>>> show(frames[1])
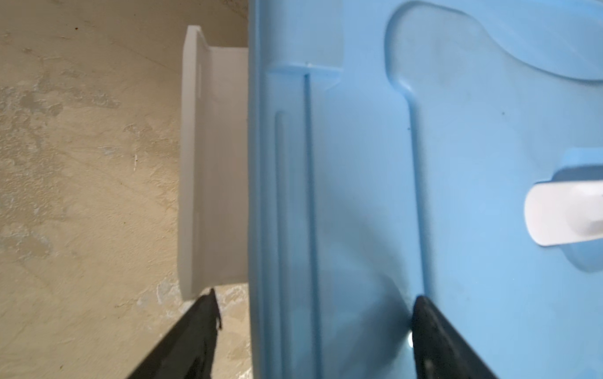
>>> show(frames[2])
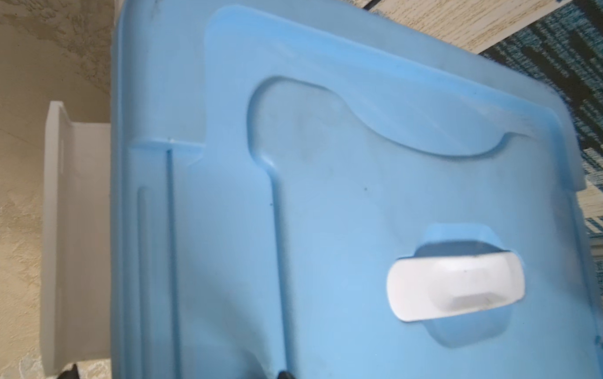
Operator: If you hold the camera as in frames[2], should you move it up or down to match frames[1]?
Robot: Down
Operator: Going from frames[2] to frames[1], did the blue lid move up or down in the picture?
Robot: Up
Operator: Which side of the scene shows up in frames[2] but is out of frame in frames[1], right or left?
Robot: Right
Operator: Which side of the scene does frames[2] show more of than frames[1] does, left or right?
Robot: Right
